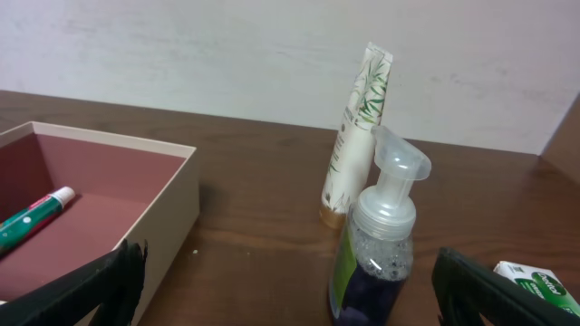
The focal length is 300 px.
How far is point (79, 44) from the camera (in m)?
0.543
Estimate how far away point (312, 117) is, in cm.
59.9
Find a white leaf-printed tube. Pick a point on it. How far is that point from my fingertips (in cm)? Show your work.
Where the fingertips would meet: pixel (286, 269), depth ≈ 9.5 cm
White leaf-printed tube: pixel (347, 173), depth ≈ 31.8 cm
Ahead = object depth − fingertip depth = 31.8 − 9.5 = 22.3 cm
Right of the fingertips ≈ 6.5 cm
Down from the fingertips ≈ -2.2 cm
Straight-line distance = √(ahead² + right² + down²) = √(22.3² + 6.5² + (-2.2)²) = 23.3 cm
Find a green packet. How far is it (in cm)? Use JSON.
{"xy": [536, 279], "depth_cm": 28.4}
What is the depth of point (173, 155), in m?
0.311
